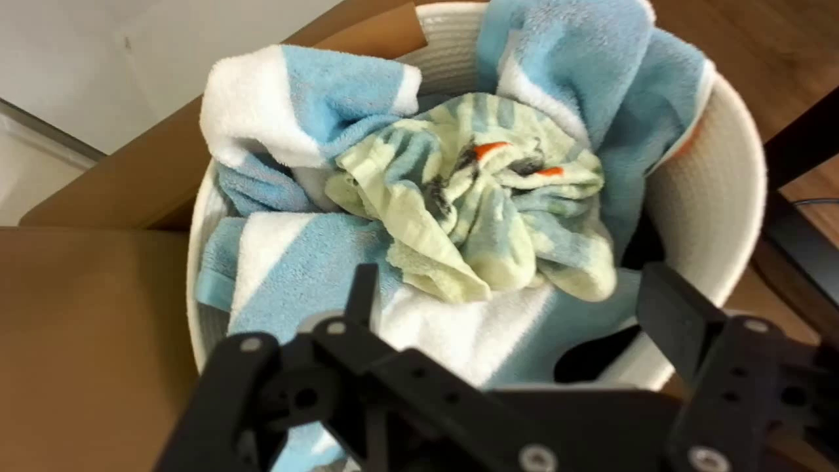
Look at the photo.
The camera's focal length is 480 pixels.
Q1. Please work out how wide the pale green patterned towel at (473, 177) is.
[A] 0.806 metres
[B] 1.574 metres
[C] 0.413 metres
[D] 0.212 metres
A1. [D]

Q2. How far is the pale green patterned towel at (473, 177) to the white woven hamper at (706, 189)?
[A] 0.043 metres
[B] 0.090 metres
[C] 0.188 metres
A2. [C]

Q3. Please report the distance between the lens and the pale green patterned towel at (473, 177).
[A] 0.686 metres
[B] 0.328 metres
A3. [B]

